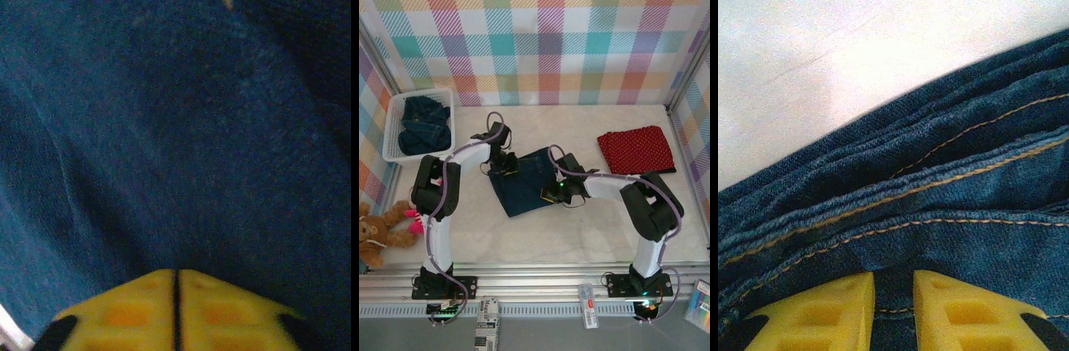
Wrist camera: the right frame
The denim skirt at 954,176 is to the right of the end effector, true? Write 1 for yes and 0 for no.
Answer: 1
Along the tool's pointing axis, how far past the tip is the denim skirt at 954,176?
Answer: That'd be 0.6 centimetres.
